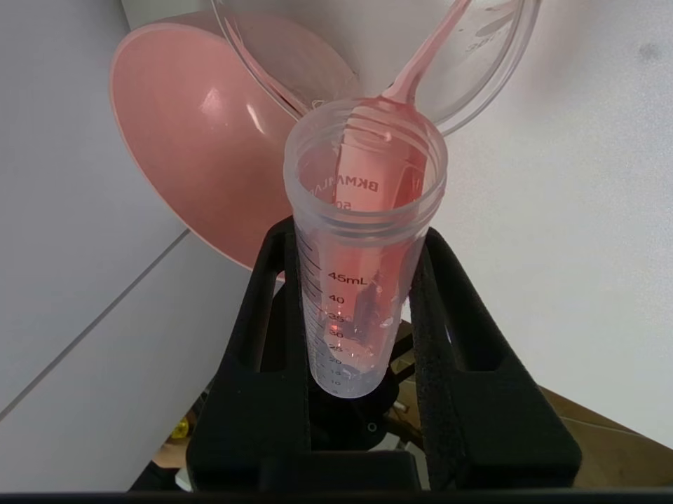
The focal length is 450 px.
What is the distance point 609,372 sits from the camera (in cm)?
30.4

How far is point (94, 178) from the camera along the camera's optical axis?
0.316m

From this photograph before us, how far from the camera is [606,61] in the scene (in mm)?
179

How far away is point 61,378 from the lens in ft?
1.198

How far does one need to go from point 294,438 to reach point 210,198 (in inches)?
9.32

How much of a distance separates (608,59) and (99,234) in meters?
0.338

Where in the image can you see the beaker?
(496, 69)

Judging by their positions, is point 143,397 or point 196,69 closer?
point 196,69

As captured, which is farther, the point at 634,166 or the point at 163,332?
the point at 163,332

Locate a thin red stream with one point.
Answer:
(425, 55)

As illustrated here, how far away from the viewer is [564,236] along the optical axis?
247mm

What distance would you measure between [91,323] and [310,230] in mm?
343

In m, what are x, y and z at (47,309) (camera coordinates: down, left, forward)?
(0.043, 0.216, 0.326)

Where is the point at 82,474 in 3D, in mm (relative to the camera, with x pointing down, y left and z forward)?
(225, 257, 444)

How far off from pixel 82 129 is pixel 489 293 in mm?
294

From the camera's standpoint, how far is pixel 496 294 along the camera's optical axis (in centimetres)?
30.6

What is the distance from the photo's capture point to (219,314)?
1.835ft

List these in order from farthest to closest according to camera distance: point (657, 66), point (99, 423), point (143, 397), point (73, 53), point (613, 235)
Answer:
point (143, 397) → point (99, 423) → point (73, 53) → point (613, 235) → point (657, 66)

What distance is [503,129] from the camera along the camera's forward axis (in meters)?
0.221
